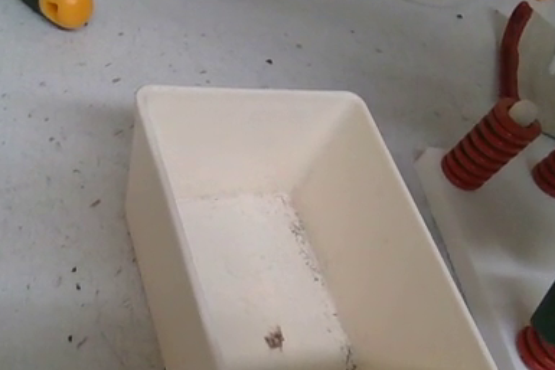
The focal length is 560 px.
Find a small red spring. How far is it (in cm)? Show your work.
Location: (509, 127)
Edge pixels: (449, 179), (533, 105)
Apparent size = √((533 − 449)² + (179 − 105)²) = 112 px
True size ≈ 6.3 cm
Distance from the camera = focal length × true size ÷ apparent size = 560 × 6.3 ÷ 112 = 31.5 cm
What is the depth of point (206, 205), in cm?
28.8
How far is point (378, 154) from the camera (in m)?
0.25
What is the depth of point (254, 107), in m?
0.24
